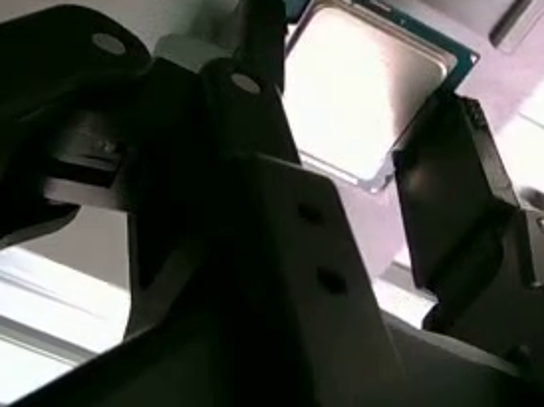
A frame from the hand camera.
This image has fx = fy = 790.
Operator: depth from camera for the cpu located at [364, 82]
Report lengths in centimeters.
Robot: 14.7
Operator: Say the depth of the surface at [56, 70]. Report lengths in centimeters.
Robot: 9.9
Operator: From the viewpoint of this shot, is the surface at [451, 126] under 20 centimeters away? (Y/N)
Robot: Y.
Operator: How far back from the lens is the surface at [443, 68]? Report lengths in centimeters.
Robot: 14.6
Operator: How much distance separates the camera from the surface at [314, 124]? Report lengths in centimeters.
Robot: 15.3
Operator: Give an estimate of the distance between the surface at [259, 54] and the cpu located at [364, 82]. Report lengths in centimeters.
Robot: 3.0
